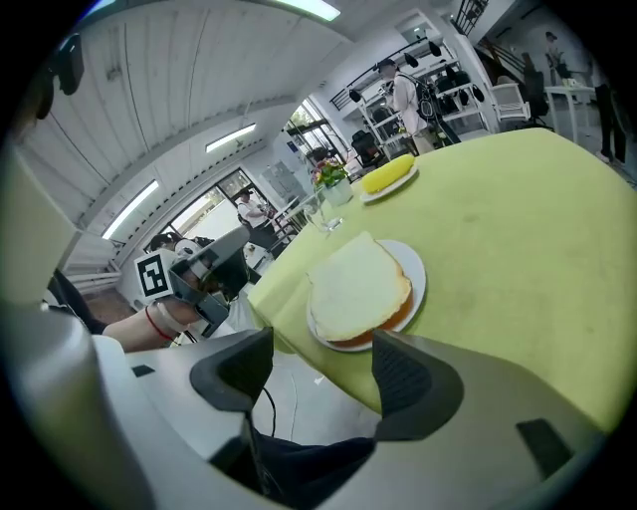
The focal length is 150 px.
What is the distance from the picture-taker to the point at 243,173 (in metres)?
3.949

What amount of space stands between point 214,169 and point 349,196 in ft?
15.156

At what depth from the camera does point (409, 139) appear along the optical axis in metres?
1.548

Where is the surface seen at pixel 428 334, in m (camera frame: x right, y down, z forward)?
(0.086, 0.062, 0.096)

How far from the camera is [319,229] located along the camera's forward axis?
0.375 metres

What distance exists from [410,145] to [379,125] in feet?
3.206

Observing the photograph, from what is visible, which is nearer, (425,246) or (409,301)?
(409,301)

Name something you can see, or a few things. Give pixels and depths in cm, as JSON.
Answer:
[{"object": "white plate", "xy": [417, 273], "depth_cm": 13.1}, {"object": "small flower vase", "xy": [333, 183], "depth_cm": 42.8}]

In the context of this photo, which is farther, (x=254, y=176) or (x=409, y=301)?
(x=254, y=176)

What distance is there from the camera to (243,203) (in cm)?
297.2

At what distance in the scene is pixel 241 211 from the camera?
9.607 ft

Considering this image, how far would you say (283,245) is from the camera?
186.2cm

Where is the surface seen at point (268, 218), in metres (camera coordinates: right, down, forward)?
(-1.125, -0.804, 3.068)

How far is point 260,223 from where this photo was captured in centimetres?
305.3

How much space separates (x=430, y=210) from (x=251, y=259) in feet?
13.990

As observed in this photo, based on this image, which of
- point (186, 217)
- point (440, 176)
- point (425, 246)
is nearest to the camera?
point (425, 246)

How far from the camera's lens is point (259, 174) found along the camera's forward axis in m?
4.074

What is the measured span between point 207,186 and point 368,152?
4270mm
